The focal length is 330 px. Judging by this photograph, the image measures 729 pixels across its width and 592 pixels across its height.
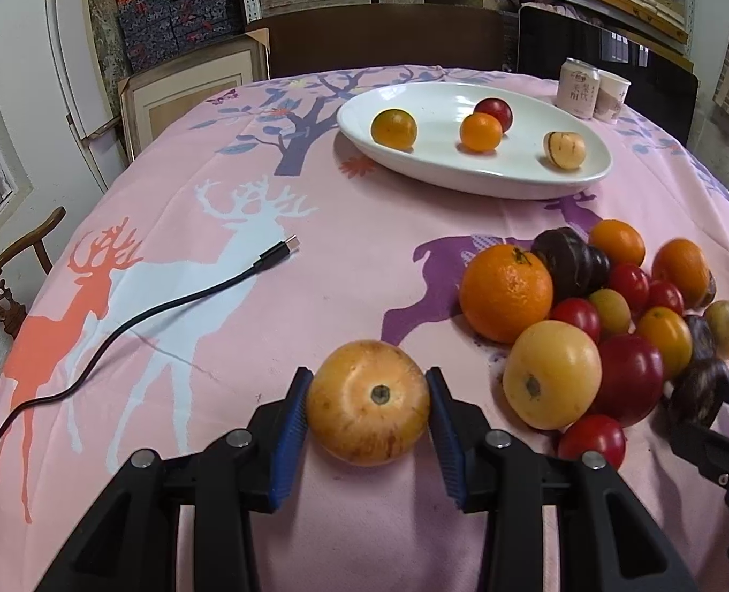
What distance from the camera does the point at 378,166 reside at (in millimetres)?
254

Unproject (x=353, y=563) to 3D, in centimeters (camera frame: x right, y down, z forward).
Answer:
(-0.4, 9.6, 9.0)

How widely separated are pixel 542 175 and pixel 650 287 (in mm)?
136

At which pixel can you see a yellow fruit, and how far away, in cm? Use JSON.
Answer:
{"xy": [370, 402], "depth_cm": 9.7}

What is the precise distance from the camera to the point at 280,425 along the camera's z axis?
86mm

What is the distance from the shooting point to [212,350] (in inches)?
5.89

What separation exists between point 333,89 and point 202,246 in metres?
0.350

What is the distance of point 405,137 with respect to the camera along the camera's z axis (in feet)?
0.780

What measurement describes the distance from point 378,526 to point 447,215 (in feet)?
0.602

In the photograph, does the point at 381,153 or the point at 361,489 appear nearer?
the point at 361,489

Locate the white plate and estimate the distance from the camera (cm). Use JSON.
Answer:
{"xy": [426, 168], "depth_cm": 19.4}

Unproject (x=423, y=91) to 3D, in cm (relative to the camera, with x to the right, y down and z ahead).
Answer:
(6.9, -24.2, 33.1)

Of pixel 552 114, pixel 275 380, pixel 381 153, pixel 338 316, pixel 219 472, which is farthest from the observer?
pixel 552 114

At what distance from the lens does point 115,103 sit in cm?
87.5

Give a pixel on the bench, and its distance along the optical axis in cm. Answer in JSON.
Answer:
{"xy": [212, 318], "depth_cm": 16.3}

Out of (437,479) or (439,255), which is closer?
(437,479)

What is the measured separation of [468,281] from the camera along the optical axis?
0.139 metres

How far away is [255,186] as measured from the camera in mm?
246

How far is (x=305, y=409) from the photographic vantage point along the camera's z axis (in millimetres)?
104

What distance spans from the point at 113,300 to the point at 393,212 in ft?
0.645

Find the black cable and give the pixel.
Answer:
(272, 256)
